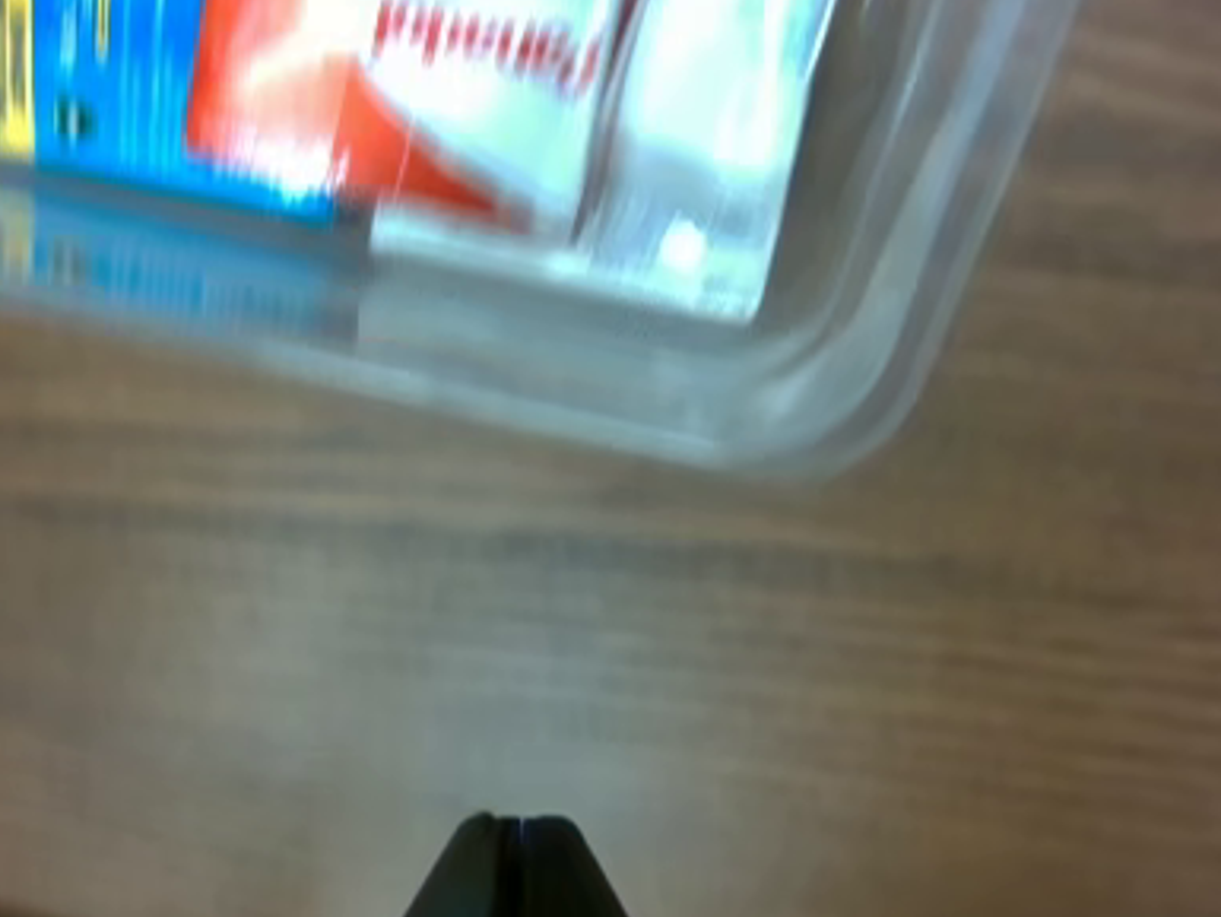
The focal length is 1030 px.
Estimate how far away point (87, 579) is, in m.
0.298
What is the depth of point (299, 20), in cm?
16.3
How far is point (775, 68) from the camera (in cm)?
18.1
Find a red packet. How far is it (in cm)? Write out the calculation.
Pixel: (407, 46)
Endpoints: (203, 21), (607, 84)
Size in pixels = sqrt((607 - 203)^2 + (84 - 21)^2) = 409 px
Real size: about 6.6 cm
Distance from the camera = focal length * real size / size in pixels = 1030 * 6.6 / 409 = 16.6 cm
